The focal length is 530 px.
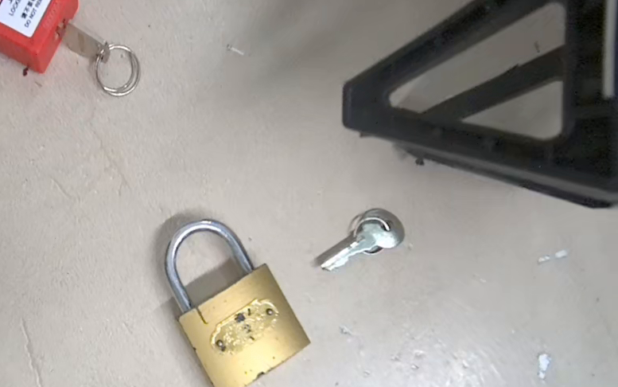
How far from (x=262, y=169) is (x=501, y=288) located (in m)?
0.128

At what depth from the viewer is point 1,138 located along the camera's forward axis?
0.751ft

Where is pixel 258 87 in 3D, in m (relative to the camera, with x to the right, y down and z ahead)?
(-0.027, -0.049, 0.281)

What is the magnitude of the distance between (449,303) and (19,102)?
227mm

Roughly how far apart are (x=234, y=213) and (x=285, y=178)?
30 mm

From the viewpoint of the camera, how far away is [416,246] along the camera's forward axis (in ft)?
0.959

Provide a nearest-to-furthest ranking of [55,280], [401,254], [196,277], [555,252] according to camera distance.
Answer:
1. [55,280]
2. [196,277]
3. [401,254]
4. [555,252]

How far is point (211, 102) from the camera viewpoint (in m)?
0.271

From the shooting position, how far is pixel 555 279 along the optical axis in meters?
0.315

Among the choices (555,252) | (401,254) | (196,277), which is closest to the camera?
(196,277)

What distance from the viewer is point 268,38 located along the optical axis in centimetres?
28.9

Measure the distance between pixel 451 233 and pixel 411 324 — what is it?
4.7 centimetres

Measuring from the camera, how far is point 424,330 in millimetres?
285

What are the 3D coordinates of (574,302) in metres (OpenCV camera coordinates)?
(0.120, 0.052, 0.316)

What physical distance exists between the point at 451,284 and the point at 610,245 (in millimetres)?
84

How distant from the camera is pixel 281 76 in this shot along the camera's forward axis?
287 millimetres

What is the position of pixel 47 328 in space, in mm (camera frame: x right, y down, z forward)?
(-116, 56, 218)

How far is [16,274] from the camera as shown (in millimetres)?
218

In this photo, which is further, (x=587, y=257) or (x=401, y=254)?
(x=587, y=257)

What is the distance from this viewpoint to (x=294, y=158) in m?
0.280

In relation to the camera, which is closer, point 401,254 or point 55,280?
point 55,280

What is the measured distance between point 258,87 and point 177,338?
4.86 inches
